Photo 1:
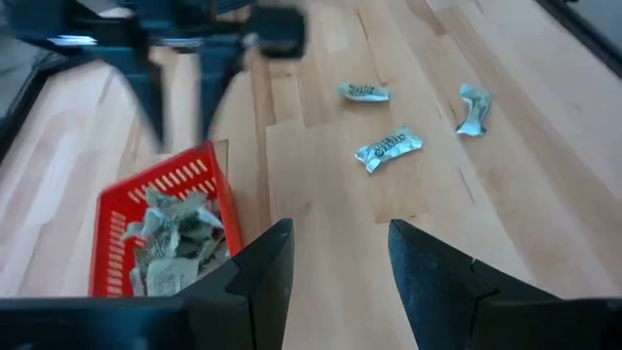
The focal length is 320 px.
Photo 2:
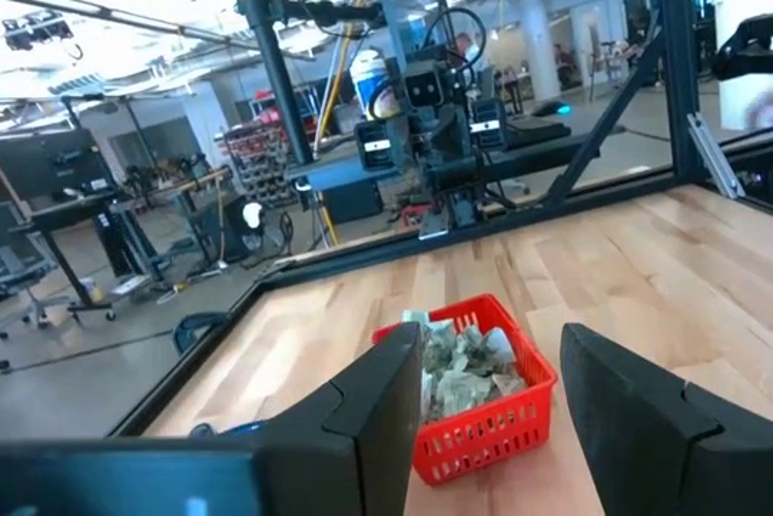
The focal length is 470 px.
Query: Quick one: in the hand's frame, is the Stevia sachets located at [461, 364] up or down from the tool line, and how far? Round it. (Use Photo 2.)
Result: Should be 14 cm down.
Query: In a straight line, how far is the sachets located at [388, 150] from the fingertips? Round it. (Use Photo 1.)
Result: Estimated at 18 cm.
